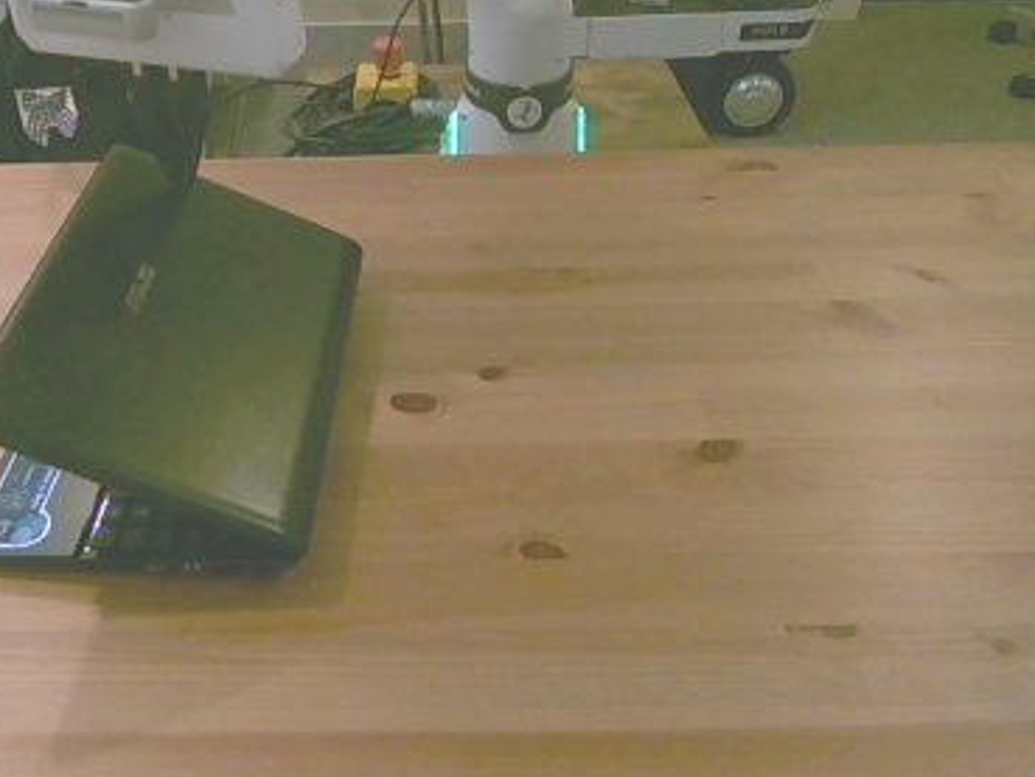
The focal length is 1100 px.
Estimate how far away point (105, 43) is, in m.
0.71
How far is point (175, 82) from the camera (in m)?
0.71
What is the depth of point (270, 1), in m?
0.65
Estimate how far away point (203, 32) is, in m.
0.67
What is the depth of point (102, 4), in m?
0.69
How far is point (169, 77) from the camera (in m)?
0.71
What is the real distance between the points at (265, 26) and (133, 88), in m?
0.12
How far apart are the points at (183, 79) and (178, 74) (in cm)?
0.5
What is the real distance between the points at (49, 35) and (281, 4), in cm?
17.1
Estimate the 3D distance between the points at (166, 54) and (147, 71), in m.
0.03
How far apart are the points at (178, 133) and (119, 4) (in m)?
0.10
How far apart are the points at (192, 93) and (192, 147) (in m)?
0.04
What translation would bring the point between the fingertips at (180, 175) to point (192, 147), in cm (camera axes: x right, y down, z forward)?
1.0, -1.8, -1.6
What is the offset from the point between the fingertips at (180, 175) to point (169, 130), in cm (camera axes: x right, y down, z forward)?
-0.2, -2.8, -3.5
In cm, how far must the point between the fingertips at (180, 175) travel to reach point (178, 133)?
4.5
